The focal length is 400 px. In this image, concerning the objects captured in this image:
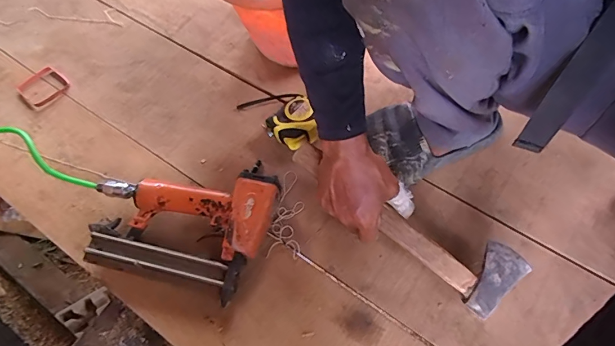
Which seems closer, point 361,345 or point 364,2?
point 364,2

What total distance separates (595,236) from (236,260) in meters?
0.480

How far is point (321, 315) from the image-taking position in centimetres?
51.3

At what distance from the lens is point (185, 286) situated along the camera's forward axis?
1.735 feet

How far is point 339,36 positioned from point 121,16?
1.860 feet

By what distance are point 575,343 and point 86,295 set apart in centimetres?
141.6

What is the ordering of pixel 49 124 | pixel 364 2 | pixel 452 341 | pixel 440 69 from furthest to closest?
pixel 49 124 > pixel 452 341 > pixel 440 69 > pixel 364 2

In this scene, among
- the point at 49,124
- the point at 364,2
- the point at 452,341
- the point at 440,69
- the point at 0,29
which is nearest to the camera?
the point at 364,2

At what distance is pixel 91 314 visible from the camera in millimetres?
1280

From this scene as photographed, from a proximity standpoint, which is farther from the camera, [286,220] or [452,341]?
[286,220]

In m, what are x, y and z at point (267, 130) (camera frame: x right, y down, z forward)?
(-0.061, -0.066, 0.614)

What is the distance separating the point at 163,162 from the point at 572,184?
611 millimetres

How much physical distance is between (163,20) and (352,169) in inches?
20.99

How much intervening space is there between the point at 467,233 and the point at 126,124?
56.1cm

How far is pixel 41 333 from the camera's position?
0.610 meters

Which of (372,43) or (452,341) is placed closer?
(372,43)

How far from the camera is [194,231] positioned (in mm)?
568

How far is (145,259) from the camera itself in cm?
52.3

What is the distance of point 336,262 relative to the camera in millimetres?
544

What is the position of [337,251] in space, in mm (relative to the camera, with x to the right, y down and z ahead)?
(41, 109, 551)

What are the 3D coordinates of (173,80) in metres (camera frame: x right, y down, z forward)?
(-0.233, -0.161, 0.695)

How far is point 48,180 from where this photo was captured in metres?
0.621

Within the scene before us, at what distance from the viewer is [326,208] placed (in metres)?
0.506
